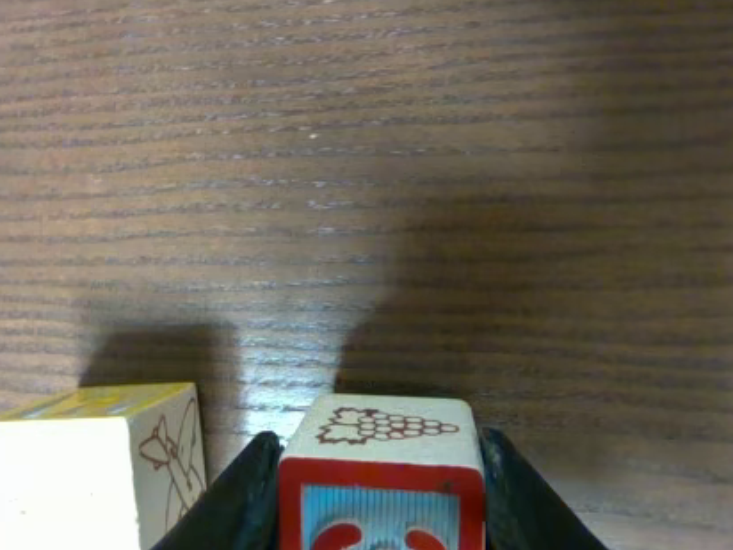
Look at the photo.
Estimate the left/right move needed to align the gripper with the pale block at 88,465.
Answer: 4.6 centimeters to the left
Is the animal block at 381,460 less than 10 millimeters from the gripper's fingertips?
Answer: nope
